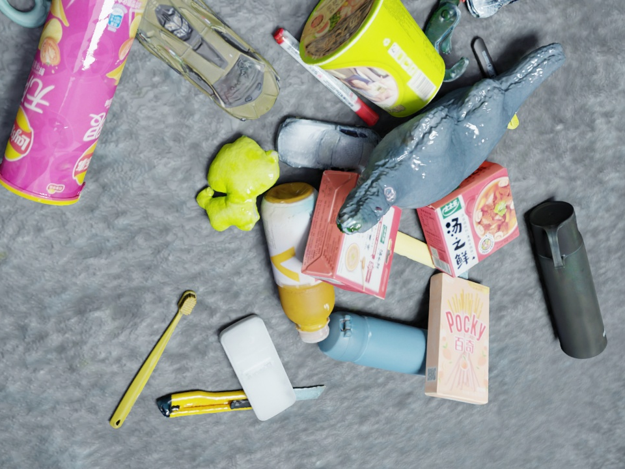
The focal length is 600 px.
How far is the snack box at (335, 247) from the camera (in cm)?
66.3
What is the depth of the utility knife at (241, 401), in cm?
75.4
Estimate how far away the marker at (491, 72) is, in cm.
71.2
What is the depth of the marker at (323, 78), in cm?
63.6
